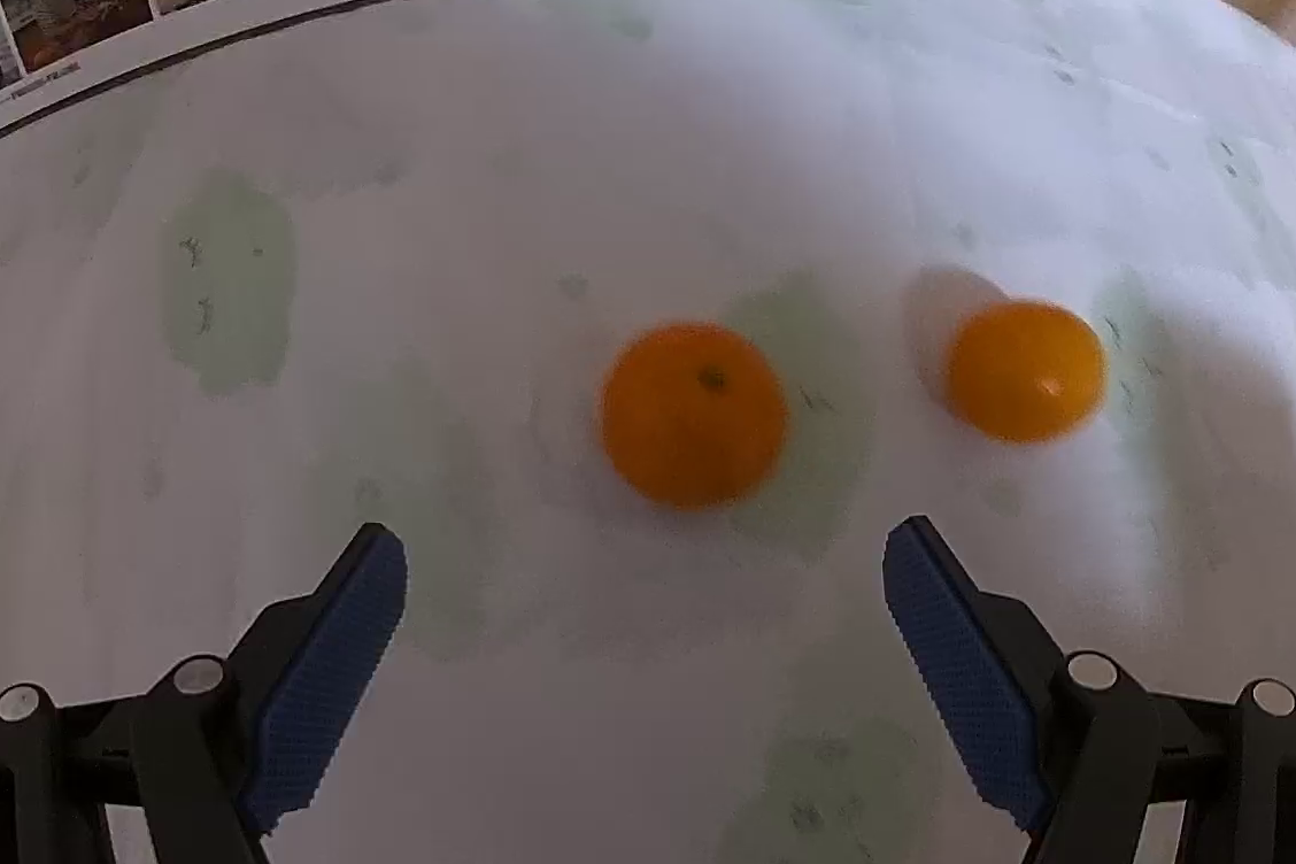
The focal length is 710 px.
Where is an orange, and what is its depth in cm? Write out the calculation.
Pixel: (693, 401)
Opposite edges: (600, 415), (787, 415)
Span in the image = 787 − 600 = 187 px
True span ≈ 3.9 cm
Distance = focal length × true span ÷ span in the image = 710 × 3.9 ÷ 187 = 14.8 cm
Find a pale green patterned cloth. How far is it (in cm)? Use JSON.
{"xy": [648, 801], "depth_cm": 12.7}
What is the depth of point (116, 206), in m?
0.178
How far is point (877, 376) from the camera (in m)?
0.176
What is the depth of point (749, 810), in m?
0.127
